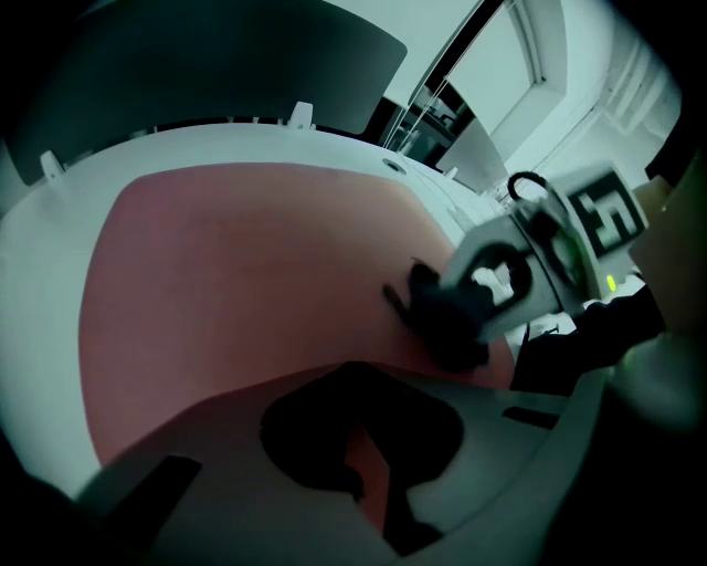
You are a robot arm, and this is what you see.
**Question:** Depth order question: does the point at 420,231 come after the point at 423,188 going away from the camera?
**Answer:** Nope

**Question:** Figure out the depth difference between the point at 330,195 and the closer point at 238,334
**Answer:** ~99 mm

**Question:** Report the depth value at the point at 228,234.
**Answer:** ~112 mm

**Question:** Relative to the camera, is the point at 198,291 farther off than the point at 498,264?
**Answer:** Nope

